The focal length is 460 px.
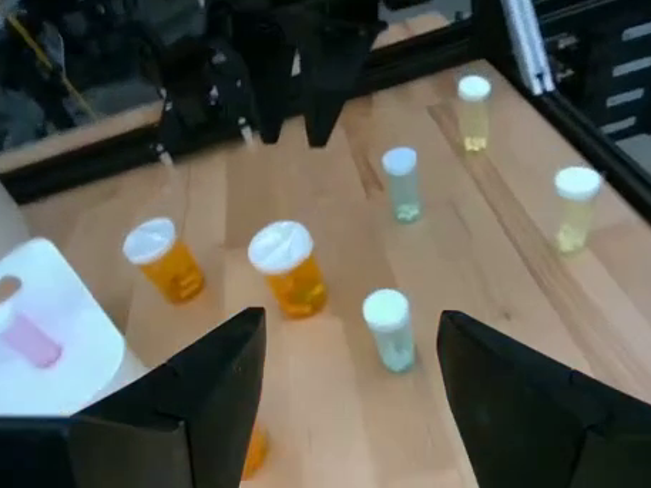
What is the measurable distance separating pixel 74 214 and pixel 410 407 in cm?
46.8

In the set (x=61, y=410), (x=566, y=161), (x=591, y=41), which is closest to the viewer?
(x=61, y=410)

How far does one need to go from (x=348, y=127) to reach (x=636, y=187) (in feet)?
0.947

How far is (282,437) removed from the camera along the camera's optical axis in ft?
0.973

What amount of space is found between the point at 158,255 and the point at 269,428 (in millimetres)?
158

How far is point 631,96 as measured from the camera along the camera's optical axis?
615 mm

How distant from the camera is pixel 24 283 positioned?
0.385 meters

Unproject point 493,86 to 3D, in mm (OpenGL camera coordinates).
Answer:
(188, 177, -523)

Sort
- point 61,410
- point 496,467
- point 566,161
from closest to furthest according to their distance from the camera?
point 496,467, point 61,410, point 566,161

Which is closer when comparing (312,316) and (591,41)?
(312,316)

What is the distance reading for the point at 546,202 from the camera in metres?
0.383

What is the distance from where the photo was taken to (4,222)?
1.658 feet

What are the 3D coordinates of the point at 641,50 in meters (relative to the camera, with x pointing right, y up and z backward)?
(0.390, 0.239, -0.579)

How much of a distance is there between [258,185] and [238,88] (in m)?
0.159

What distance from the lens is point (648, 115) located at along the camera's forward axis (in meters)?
0.636

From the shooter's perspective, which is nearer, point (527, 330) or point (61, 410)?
point (527, 330)

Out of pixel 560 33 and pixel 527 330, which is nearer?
pixel 527 330

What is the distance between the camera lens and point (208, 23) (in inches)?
12.52

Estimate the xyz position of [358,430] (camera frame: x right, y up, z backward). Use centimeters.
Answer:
(2.0, -11.7, -28.8)

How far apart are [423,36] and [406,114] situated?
6.07 inches

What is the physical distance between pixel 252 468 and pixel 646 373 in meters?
0.241

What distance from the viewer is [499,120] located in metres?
0.476

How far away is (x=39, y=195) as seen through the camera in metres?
0.598
